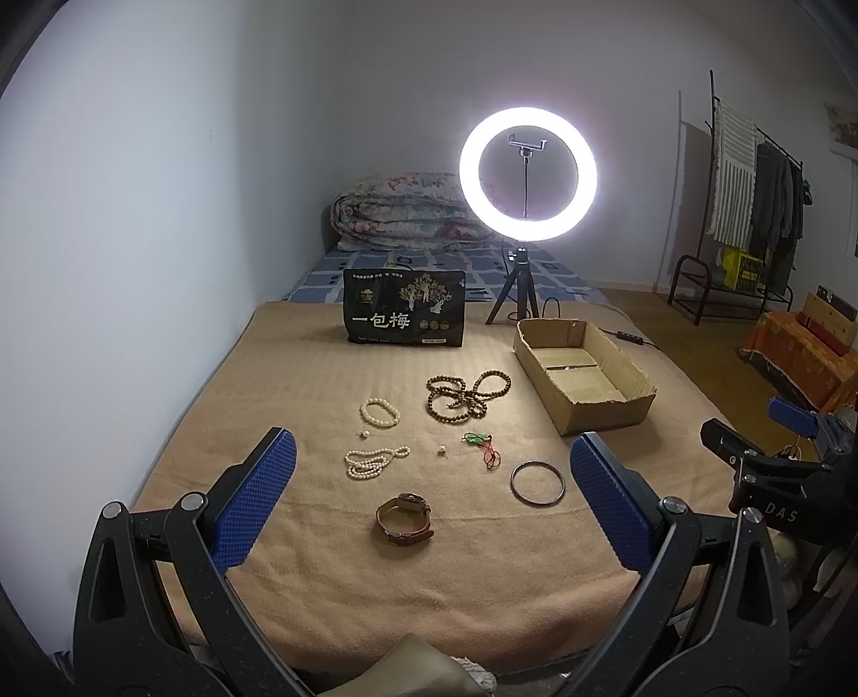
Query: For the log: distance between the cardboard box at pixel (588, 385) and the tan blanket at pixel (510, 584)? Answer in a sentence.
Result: Taking depth into account, the cardboard box at pixel (588, 385) and the tan blanket at pixel (510, 584) are 383 mm apart.
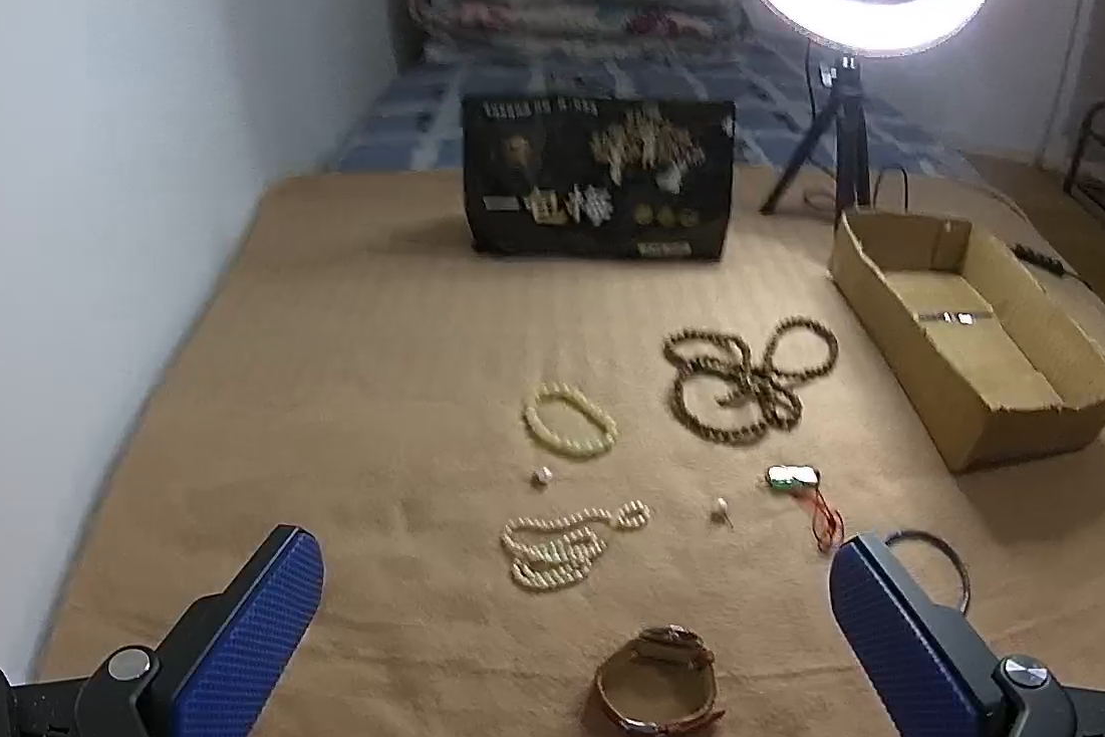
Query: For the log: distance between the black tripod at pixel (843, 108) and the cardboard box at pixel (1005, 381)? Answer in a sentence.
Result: Taking depth into account, the black tripod at pixel (843, 108) and the cardboard box at pixel (1005, 381) are 287 mm apart.
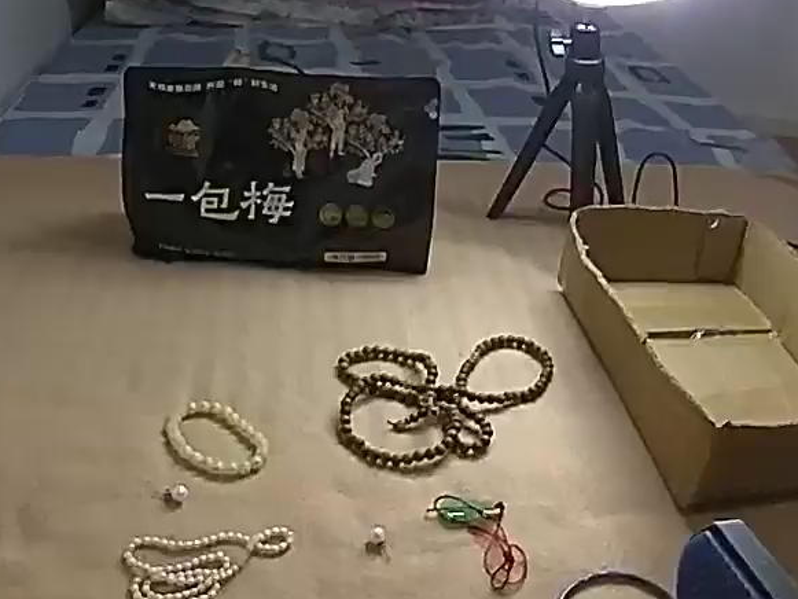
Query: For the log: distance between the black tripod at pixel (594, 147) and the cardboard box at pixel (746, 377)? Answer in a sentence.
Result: Taking depth into account, the black tripod at pixel (594, 147) and the cardboard box at pixel (746, 377) are 217 mm apart.
